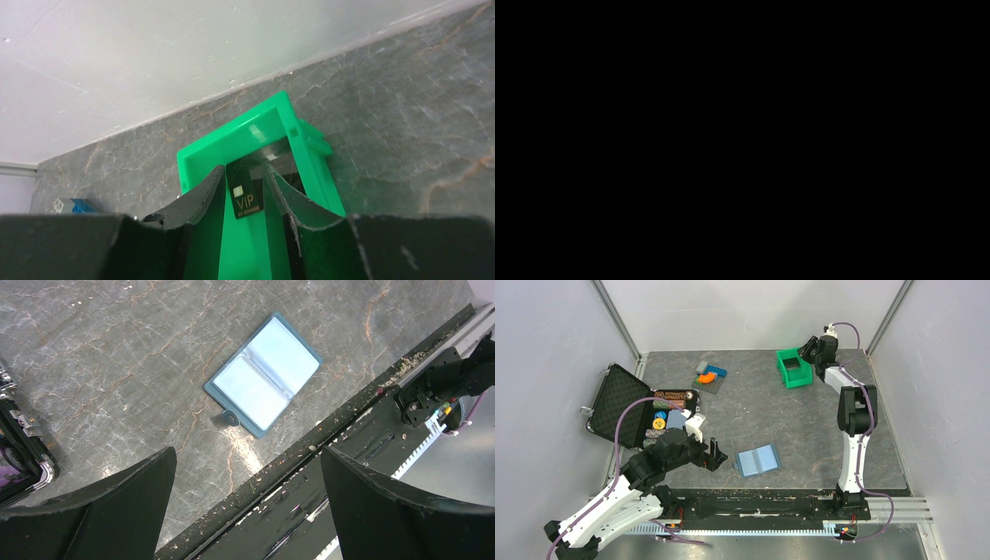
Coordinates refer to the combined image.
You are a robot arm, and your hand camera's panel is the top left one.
How should I move, left or right, to get my gripper in line with the green bin at (198, 154)? Use a full sentence.
Answer:
From the hand's current position, the green bin at (198, 154) is to the left.
I need the approach-axis distance from the fingertips to the green bin at (198, 154). [cm] Roughly is fine. Use a full sentence.
Answer:
The axial distance from the jaws to the green bin at (198, 154) is 5 cm.
How far past the fingertips, in the pointing direction, is the black credit card at (245, 196)? [cm] Roughly is fine. Use a full sentence.
Answer:
Counting only the direction the gripper points, the black credit card at (245, 196) is ahead of the jaw tips by 3 cm.
